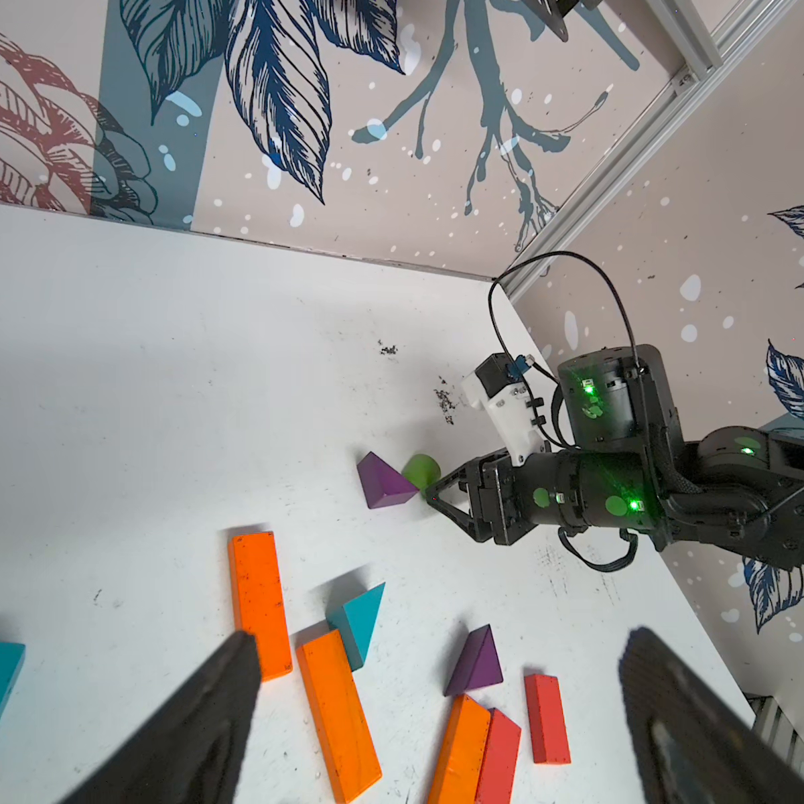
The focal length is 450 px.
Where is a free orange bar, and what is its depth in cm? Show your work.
Location: (323, 657)
Opposite edges: (315, 724), (362, 710)
Size in pixels = √((362 - 315)² + (724 - 710)²) = 49 px
Actual size ≈ 3.1 cm
Depth = focal length · actual size / size in pixels = 450 · 3.1 / 49 = 28.5 cm
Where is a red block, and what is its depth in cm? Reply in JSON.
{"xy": [551, 752], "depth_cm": 37.4}
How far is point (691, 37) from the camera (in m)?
0.542
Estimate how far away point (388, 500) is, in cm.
40.6
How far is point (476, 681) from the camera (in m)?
0.357
